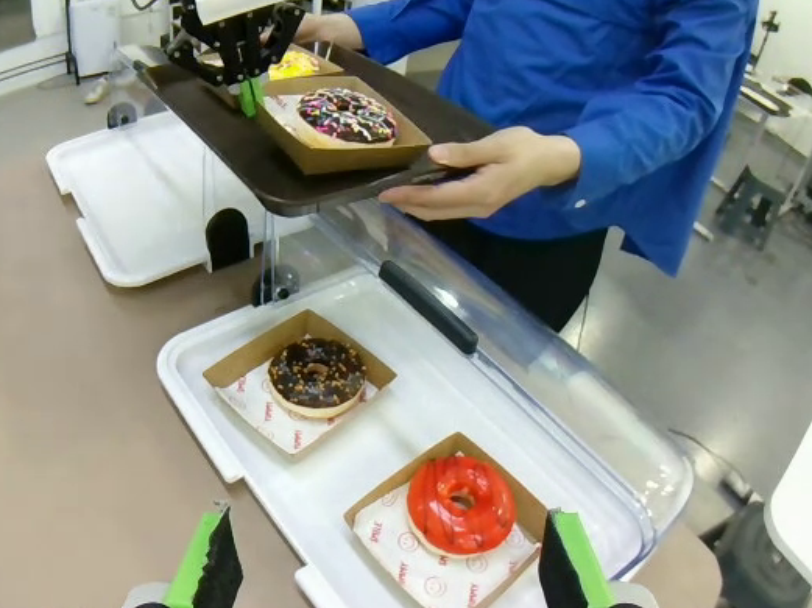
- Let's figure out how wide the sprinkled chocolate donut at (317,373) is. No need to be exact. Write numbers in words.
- four inches
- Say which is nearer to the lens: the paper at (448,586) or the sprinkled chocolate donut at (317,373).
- the paper
